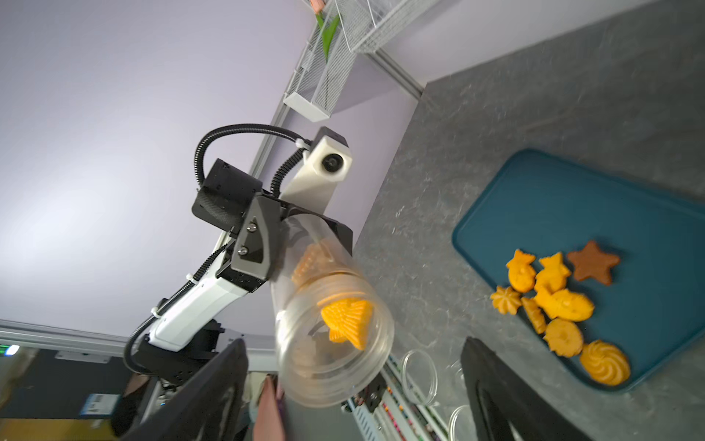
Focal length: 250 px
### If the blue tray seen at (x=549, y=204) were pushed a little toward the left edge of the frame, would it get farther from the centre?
No.

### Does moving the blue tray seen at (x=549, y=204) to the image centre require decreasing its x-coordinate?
Yes.

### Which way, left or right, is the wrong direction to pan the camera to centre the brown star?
Left.

